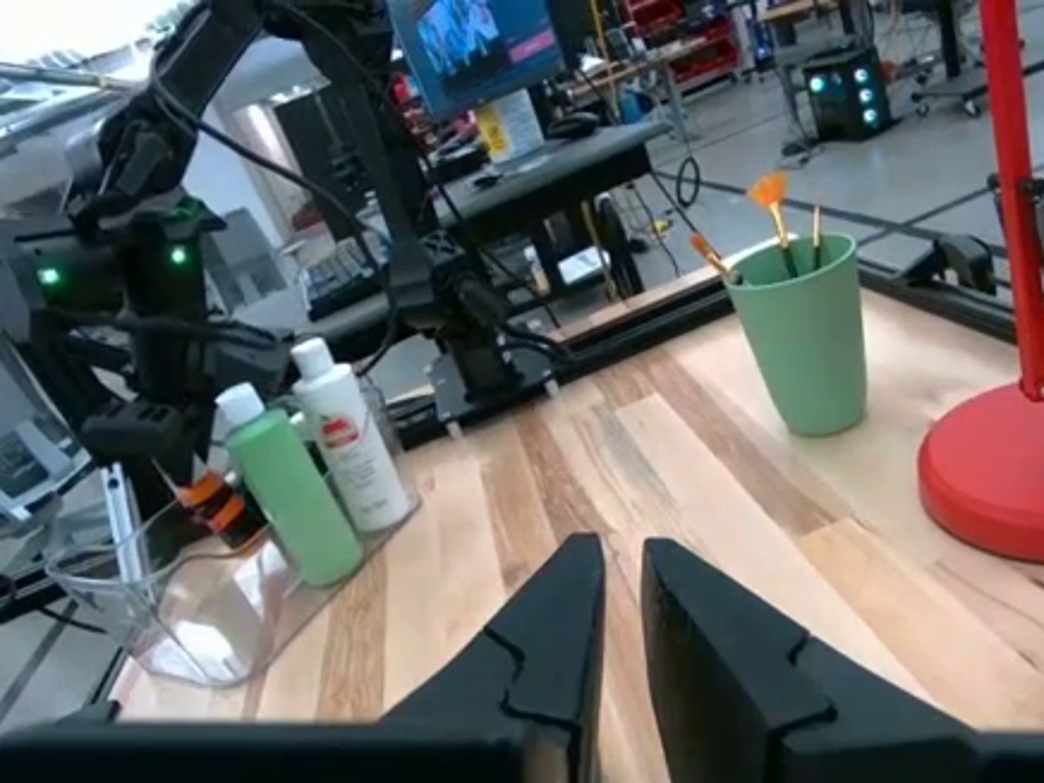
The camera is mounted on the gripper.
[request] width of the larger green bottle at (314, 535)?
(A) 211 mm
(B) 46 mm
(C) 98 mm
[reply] B
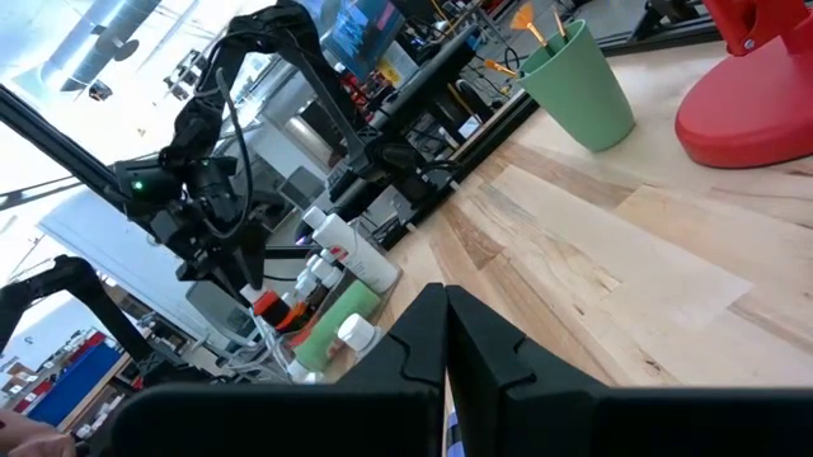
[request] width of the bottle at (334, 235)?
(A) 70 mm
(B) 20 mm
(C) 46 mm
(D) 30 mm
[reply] C
